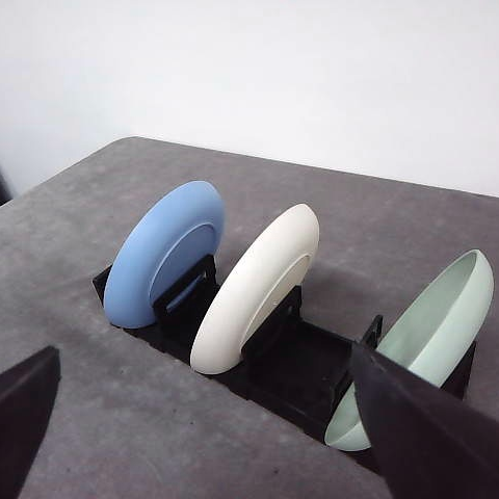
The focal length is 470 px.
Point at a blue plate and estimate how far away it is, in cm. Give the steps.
Pixel: (181, 229)
Edge pixels: (107, 316), (216, 192)
Apparent size = sqrt((216 - 107)^2 + (316 - 192)^2) = 165 px
Physical size ≈ 18.5 cm
Distance from the camera = focal length * physical size / apparent size = 470 * 18.5 / 165 = 52.7 cm
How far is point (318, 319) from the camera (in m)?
0.572
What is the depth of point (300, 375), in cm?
50.4
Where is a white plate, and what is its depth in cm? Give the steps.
Pixel: (278, 259)
Edge pixels: (193, 368), (314, 215)
Apparent size = sqrt((314 - 193)^2 + (368 - 215)^2) = 195 px
Physical size ≈ 18.7 cm
Distance from the camera = focal length * physical size / apparent size = 470 * 18.7 / 195 = 45.1 cm
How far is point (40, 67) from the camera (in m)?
1.236
